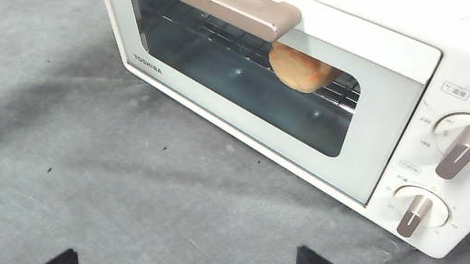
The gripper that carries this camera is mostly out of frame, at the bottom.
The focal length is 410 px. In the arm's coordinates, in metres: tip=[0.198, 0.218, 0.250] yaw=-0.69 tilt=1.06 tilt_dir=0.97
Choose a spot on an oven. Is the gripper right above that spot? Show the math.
Oven: pixel (380, 46)
Going straight down, the gripper lands: below the picture
Offset right in the picture ≈ 0.102 m
Offset up in the picture ≈ 0.141 m
Picture right, in the arm's axes = (cos(yaw), sin(yaw)) = (cos(-0.69), sin(-0.69)) = (0.771, -0.637)
Picture up, in the arm's axes = (-sin(yaw), cos(yaw)) = (0.637, 0.771)
Move = offset right × picture right + offset up × picture up = 0.102 × (0.771, -0.637) + 0.141 × (0.637, 0.771) = (0.168, 0.044) m
Goal = tip + move = (0.198, 0.218) + (0.168, 0.044) = (0.366, 0.262) m
Length of the move = √(0.168² + 0.044²) = 0.174 m
Lined up (within 0.02 m)? 0.174 ≥ 0.02, so no
